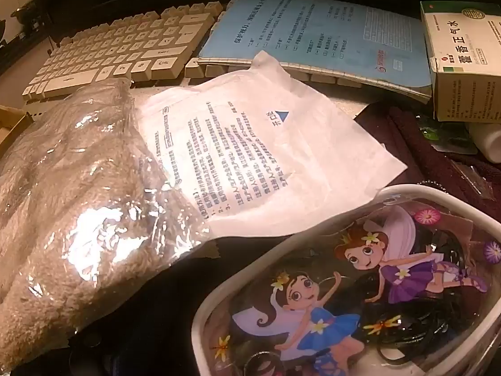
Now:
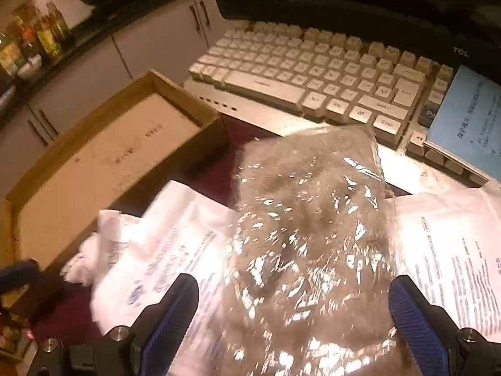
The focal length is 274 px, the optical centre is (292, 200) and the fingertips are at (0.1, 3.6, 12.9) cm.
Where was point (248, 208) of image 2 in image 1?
[7, 169]
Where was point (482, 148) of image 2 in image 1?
[265, 42]
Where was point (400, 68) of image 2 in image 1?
[186, 17]
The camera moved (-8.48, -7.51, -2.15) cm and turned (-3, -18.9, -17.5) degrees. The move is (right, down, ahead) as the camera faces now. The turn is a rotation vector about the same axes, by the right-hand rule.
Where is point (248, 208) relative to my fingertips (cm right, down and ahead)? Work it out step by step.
Same point in image 1: (7, 169)
Lens distortion: too large to triangulate
Depth ≈ 15.8 cm
Right of the camera = (x − centre x) × depth / focal length = (248 − 292) × 15.8 / 274 = -2.5 cm
Down from the camera = (y − centre y) × depth / focal length = (208 − 200) × 15.8 / 274 = 0.5 cm
Offset = (right, down, depth) − fingertips = (-2.5, 0.5, 15.8) − (0.1, 3.6, 12.9) = (-2.6, -3.1, 2.9) cm
Would the fingertips close on that exact spot? no
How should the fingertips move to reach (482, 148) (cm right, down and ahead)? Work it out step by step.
Same point in image 1: (265, 42)
Lens distortion: too large to triangulate
Depth ≈ 18.6 cm
Right of the camera ≈ 15.8 cm
Down from the camera ≈ -4.3 cm
Offset = (right, down, depth) − fingertips = (15.8, -4.3, 18.6) − (0.1, 3.6, 12.9) = (15.7, -7.9, 5.7) cm
Would the fingertips close on that exact spot? no
